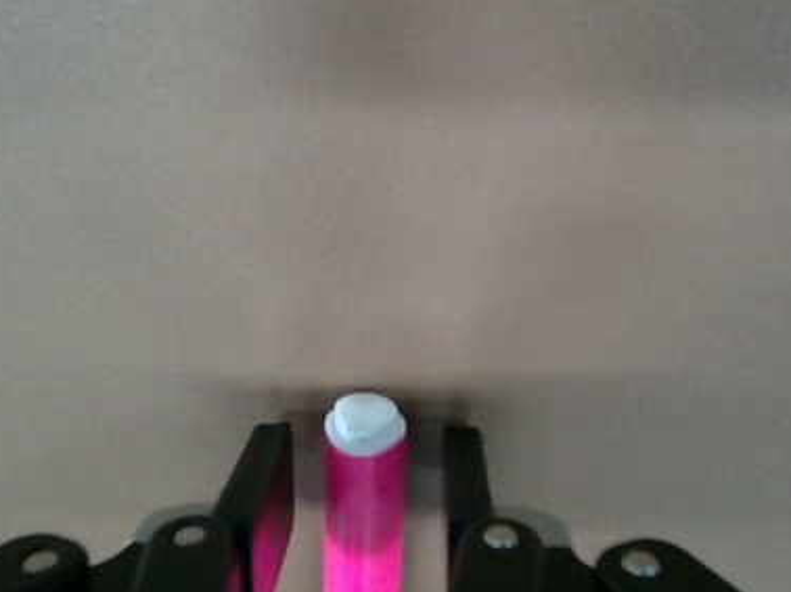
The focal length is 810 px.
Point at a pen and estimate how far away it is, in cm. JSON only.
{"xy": [367, 536], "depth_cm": 14.1}
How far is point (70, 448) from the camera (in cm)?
16.4
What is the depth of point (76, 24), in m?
0.137
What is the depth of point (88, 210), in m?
0.147
